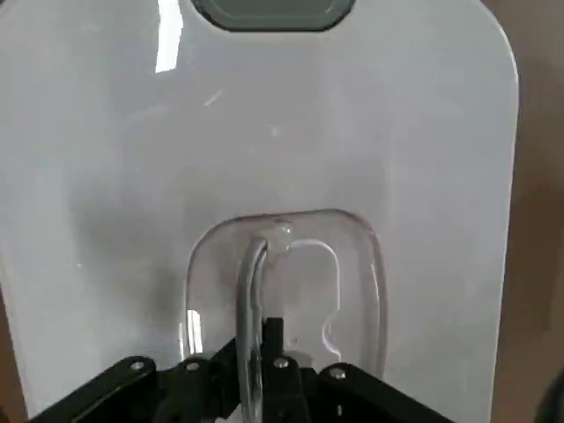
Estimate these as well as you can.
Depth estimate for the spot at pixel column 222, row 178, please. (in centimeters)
Approximately 14.0 centimeters.
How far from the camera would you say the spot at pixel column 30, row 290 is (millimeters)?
134 millimeters or so.
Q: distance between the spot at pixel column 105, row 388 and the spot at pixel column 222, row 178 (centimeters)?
Just about 8.2 centimeters.
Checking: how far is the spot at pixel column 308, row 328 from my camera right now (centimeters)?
It's 16.4 centimeters away.
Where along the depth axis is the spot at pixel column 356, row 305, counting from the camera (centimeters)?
I'd estimate 16.8 centimeters.
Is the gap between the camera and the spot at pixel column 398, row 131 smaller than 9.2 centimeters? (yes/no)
No.
